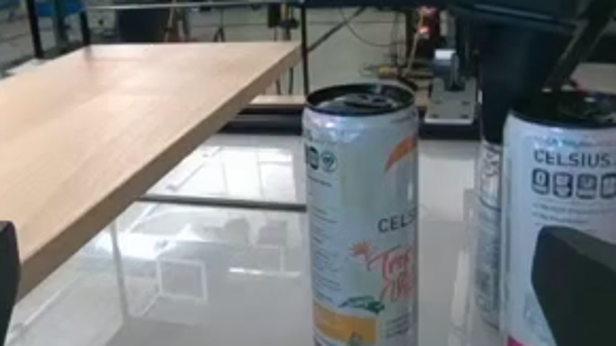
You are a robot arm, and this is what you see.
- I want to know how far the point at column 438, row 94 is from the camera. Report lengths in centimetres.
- Approximately 83.2 cm.
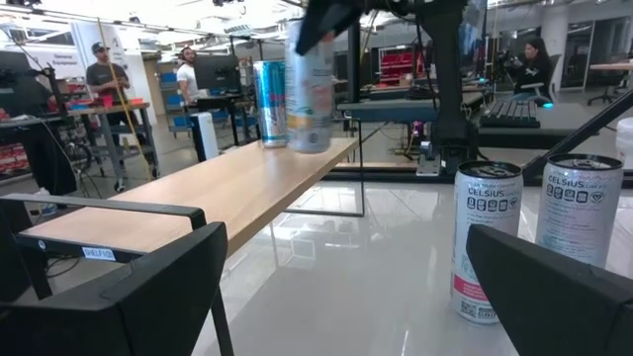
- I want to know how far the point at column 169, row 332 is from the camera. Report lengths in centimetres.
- Approximately 7.2 cm.
